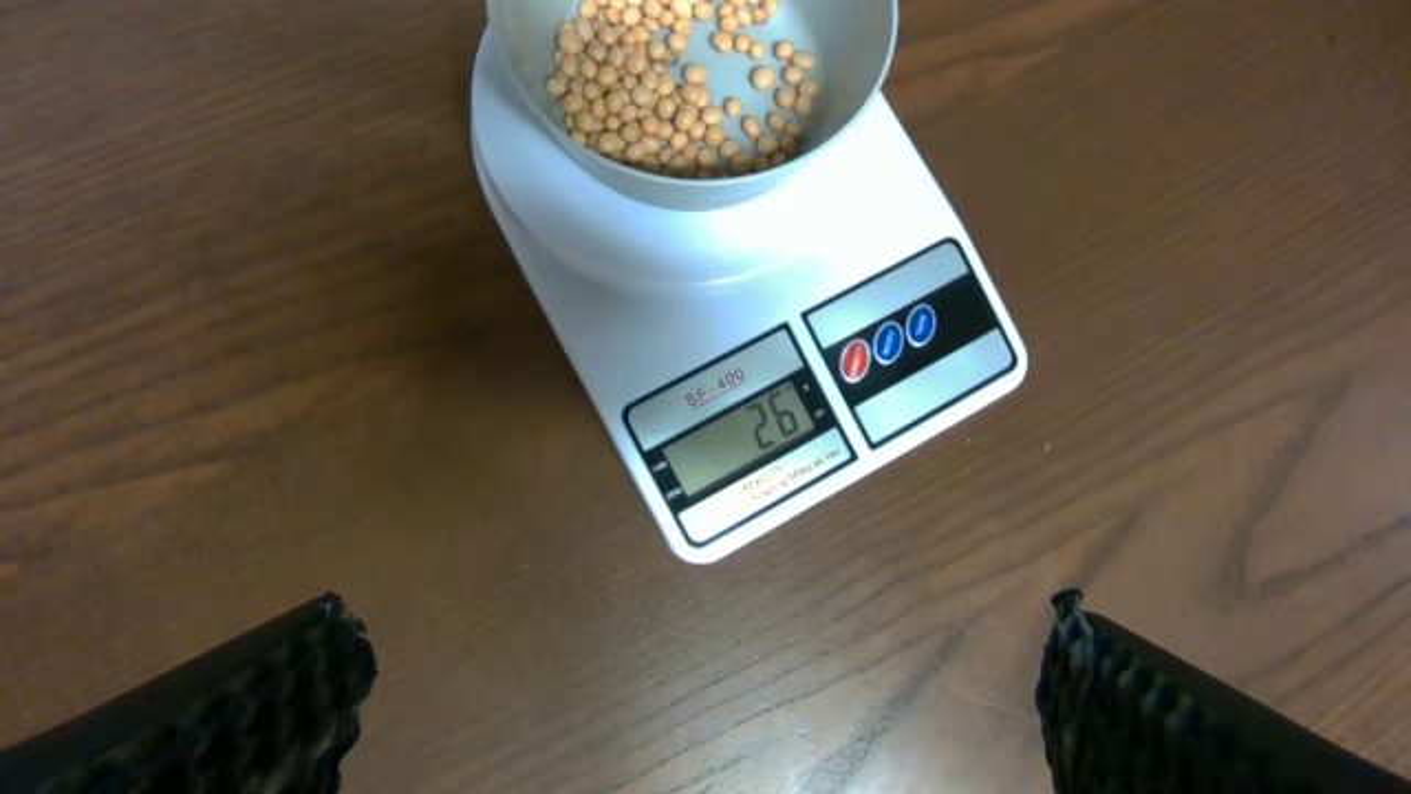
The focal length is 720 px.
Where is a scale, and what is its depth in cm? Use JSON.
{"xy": [781, 323], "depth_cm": 25.7}
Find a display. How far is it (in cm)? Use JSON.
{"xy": [772, 422], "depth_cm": 25.4}
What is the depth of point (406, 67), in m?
0.285
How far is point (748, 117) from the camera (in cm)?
24.1
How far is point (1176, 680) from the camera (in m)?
0.075
